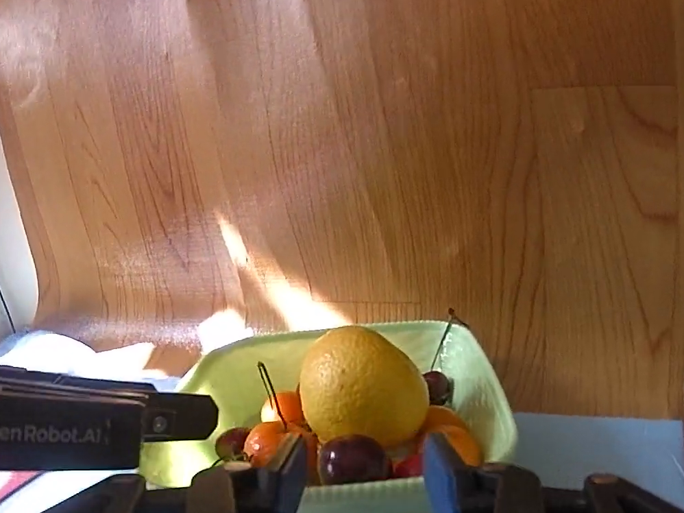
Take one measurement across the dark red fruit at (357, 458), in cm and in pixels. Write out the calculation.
Physical size ≈ 2.8 cm
Edge pixels: (318, 463), (387, 455)
Apparent size = √((387 - 318)² + (463 - 455)²) = 69 px
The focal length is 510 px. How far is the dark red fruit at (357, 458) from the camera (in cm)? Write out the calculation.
Distance from the camera = focal length × physical size / apparent size = 510 × 2.8 / 69 = 20.7 cm
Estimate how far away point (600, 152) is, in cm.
26.8
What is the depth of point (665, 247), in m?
0.278
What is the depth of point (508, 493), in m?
0.083
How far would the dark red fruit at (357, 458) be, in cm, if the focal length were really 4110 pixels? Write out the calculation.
Distance from the camera = focal length × physical size / apparent size = 4110 × 2.8 / 69 = 166.8 cm
